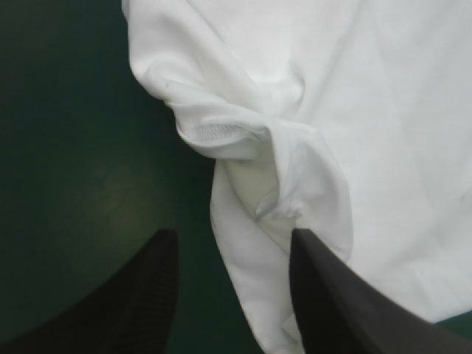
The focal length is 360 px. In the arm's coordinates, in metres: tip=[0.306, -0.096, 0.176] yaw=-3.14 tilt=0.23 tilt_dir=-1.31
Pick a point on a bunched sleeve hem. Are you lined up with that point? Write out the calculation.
Bunched sleeve hem: at (222, 133)
Where the gripper would land: (243, 197)
Offset right in the image ≈ -0.008 m
Offset up in the image ≈ 0.038 m
Image right, in the arm's axes = (cos(yaw), sin(yaw)) = (cos(-3.14), sin(-3.14)) = (-1.000, -0.002)
Image up, in the arm's axes = (-sin(yaw), cos(yaw)) = (0.002, -1.000)
Move = offset right × image right + offset up × image up = -0.008 × (-1.000, -0.002) + 0.038 × (0.002, -1.000) = (0.008, -0.038) m
Target = tip + move = (0.306, -0.096) + (0.008, -0.038) = (0.314, -0.134) m
Length of the move = √(0.008² + (-0.038)²) = 0.039 m
Lined up (within 0.02 m)? 0.039 ≥ 0.02, so no
